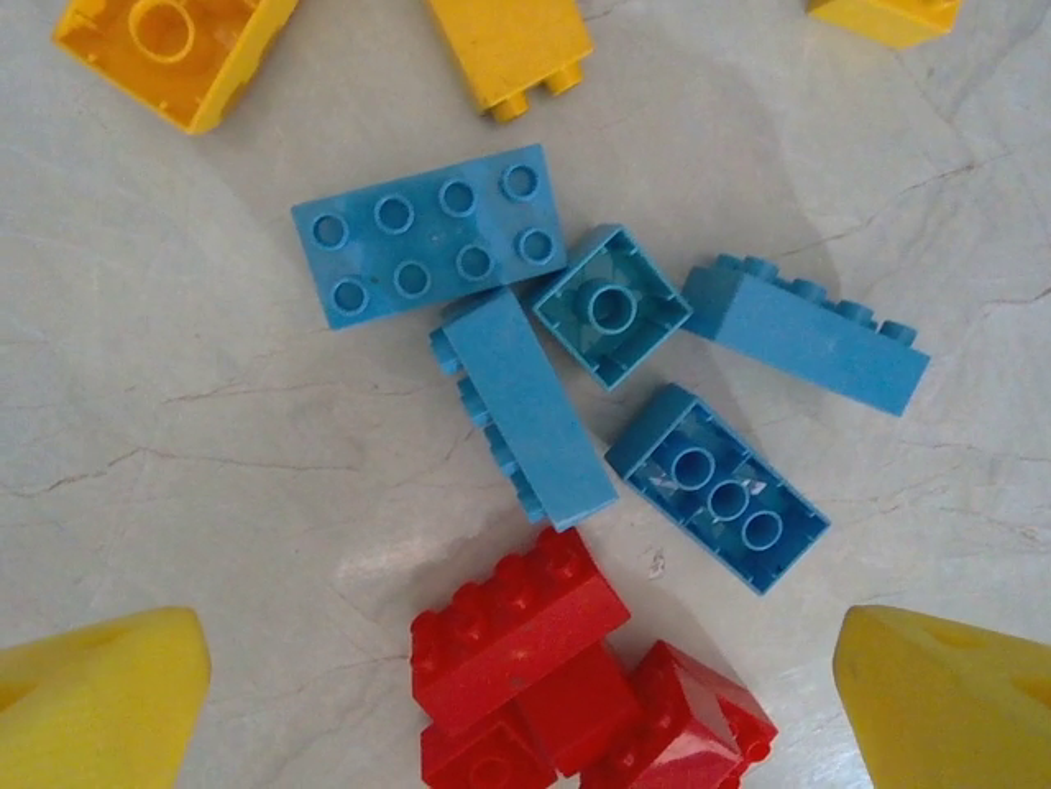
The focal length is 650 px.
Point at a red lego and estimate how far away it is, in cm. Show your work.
Position in the image: (513, 625)
Endpoints: (412, 691), (597, 568)
Span in pixels = √((597 − 412)² + (691 − 568)²) = 222 px
Real span ≈ 6.3 cm
Depth = focal length × real span ÷ span in pixels = 650 × 6.3 ÷ 222 = 18.4 cm
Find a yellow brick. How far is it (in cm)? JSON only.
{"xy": [513, 45], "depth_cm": 15.5}
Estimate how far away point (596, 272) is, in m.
0.177
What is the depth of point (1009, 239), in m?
0.206
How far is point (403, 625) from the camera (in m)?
0.208
